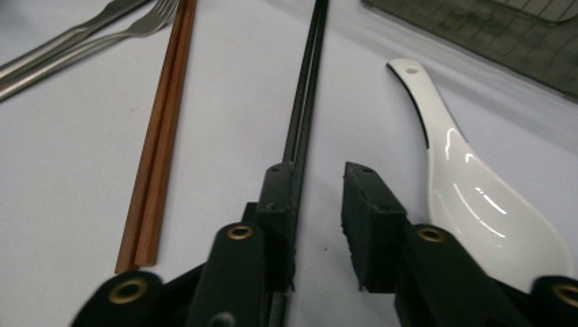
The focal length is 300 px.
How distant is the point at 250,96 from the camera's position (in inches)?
6.92

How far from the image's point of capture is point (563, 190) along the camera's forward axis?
13.3 cm

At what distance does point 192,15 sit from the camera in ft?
0.721

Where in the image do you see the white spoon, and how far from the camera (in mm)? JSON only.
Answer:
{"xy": [470, 184], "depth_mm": 132}

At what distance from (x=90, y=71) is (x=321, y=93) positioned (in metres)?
0.162

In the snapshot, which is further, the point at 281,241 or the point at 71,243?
the point at 71,243

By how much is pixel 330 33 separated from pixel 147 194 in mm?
148

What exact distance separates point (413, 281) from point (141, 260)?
11.6 centimetres

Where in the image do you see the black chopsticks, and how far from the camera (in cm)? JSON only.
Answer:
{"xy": [307, 96], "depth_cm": 16.9}

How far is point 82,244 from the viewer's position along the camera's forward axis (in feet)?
0.467

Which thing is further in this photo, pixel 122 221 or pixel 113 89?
pixel 113 89

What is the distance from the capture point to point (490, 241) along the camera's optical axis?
0.120m

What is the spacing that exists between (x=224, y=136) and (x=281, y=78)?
0.051 metres

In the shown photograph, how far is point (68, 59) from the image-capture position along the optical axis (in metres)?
0.208

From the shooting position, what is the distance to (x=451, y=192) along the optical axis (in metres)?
0.130

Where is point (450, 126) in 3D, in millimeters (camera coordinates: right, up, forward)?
(78, 18, 142)

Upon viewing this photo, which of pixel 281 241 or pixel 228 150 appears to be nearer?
pixel 281 241

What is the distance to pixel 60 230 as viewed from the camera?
0.483ft

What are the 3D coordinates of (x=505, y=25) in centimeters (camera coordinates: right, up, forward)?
(11.2, 7.2, 15.2)
